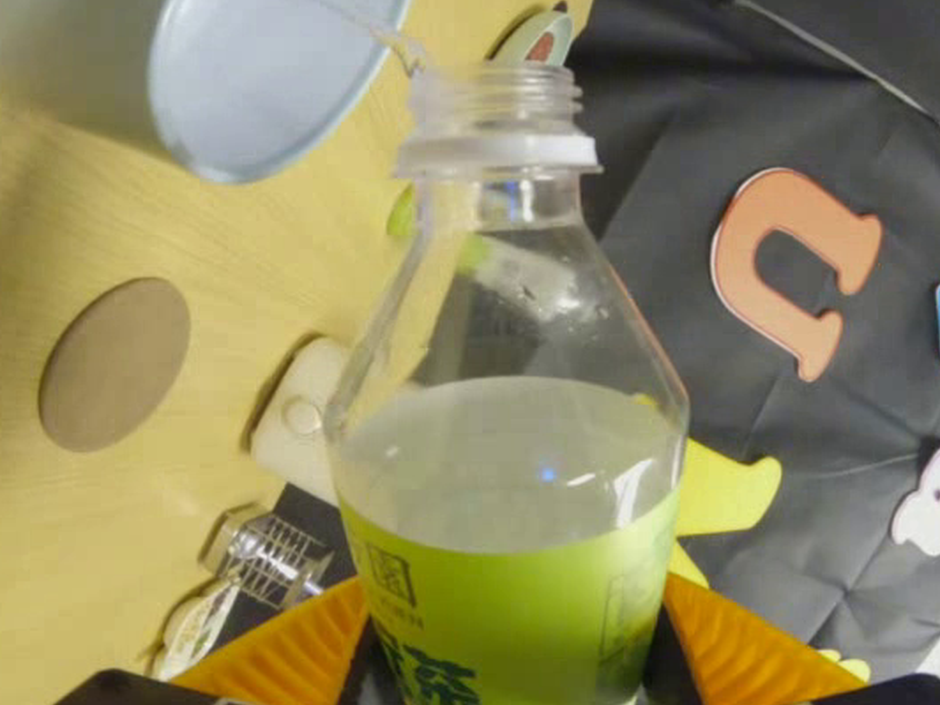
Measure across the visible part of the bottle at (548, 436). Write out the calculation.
True size ≈ 6.1 cm
Opposite edges: (328, 406), (681, 455)
Size in the image = √((681 − 328)² + (455 − 406)²) = 356 px
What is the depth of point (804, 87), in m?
0.778
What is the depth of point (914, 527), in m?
0.864
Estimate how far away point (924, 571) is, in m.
0.876
